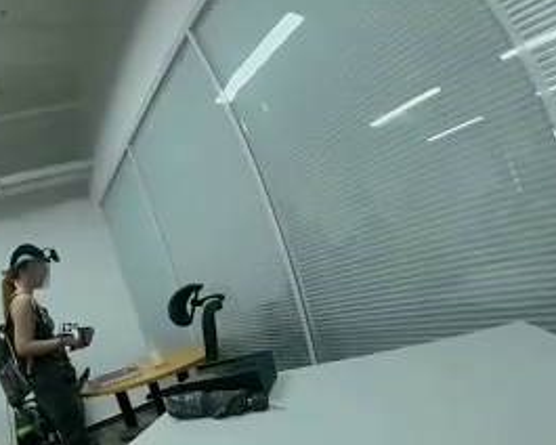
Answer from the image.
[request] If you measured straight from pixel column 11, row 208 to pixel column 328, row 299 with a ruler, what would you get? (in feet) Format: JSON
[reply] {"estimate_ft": 9.6}
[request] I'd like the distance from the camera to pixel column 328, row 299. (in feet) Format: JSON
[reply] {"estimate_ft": 4.5}
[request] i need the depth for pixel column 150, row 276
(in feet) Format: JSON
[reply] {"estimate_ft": 8.1}
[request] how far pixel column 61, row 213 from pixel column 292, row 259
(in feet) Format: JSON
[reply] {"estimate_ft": 8.1}
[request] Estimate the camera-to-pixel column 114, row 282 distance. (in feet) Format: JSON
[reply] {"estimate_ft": 9.2}
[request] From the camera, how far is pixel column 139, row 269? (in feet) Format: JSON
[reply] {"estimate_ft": 8.5}
